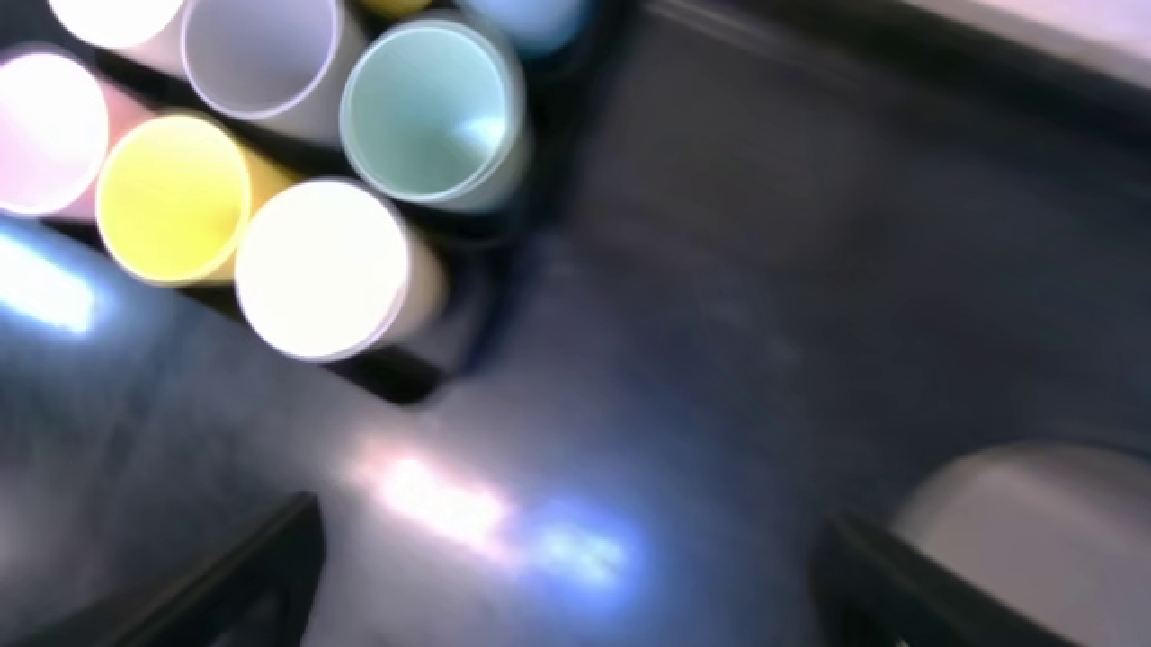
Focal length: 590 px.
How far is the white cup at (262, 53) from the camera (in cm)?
26.3
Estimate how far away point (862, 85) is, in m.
0.291
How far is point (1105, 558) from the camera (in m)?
0.278
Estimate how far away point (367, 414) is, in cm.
33.0
